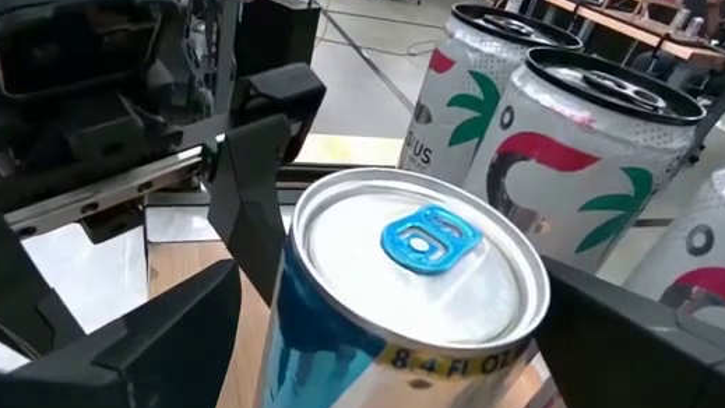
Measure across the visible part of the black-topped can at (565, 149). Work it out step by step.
True size ≈ 5.1 cm
Endpoints: (496, 115), (653, 194)
Size in the image = √((653 − 496)² + (194 − 115)²) = 176 px
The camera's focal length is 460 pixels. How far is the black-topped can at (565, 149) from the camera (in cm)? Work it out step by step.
Depth = focal length × true size / size in the image = 460 × 5.1 / 176 = 13.3 cm
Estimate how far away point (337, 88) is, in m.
3.168
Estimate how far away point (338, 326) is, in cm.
7.6
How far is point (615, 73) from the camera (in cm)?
15.2
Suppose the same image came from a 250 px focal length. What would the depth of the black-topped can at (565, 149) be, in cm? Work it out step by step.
Depth = focal length × true size / size in the image = 250 × 5.1 / 176 = 7.2 cm
